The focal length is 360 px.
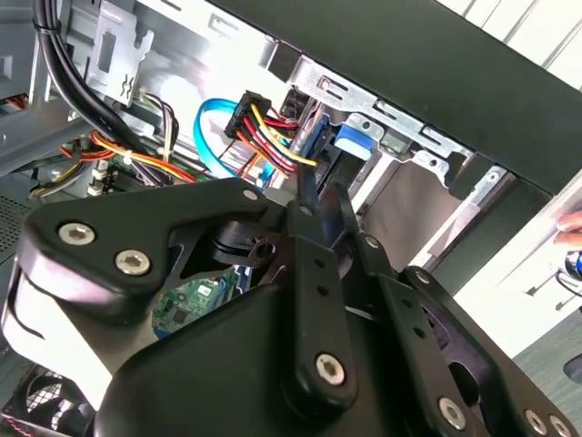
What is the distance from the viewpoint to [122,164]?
0.335 m

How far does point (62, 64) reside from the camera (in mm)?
183

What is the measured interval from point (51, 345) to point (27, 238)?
0.024 m

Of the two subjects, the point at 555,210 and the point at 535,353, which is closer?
the point at 555,210

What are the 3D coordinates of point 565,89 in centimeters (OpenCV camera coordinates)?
(10.0, -4.6, 13.0)

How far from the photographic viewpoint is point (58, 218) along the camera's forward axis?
0.071 meters

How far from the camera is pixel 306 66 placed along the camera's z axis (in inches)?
5.42

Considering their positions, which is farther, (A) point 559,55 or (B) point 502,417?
(A) point 559,55

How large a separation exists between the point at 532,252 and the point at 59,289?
41.6cm

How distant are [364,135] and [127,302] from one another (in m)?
0.125

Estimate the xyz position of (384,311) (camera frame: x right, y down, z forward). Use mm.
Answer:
(24, 24, 91)

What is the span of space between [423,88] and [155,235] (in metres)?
0.109

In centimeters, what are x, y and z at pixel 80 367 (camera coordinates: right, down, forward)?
(-4.0, 2.9, 6.8)

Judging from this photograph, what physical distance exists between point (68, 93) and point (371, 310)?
0.650 feet

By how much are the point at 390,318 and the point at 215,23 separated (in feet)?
0.389

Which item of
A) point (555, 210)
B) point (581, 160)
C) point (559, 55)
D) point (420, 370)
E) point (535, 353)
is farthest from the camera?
point (535, 353)

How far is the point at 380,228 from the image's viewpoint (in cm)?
30.1

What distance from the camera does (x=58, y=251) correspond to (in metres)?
0.065

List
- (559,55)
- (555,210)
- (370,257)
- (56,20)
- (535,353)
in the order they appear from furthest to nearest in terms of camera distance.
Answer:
(535,353) → (555,210) → (559,55) → (56,20) → (370,257)

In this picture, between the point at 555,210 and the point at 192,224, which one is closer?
the point at 192,224

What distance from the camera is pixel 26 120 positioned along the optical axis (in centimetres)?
21.3

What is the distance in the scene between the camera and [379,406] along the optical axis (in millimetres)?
70

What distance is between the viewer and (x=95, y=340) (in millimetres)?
65
